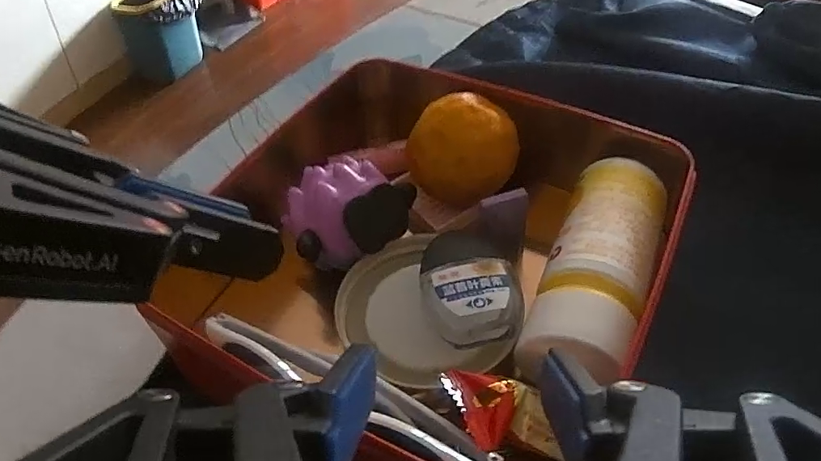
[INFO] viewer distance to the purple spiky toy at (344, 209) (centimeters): 25.5
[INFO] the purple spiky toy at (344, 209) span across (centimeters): 4.8
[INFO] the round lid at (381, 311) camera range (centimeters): 24.6
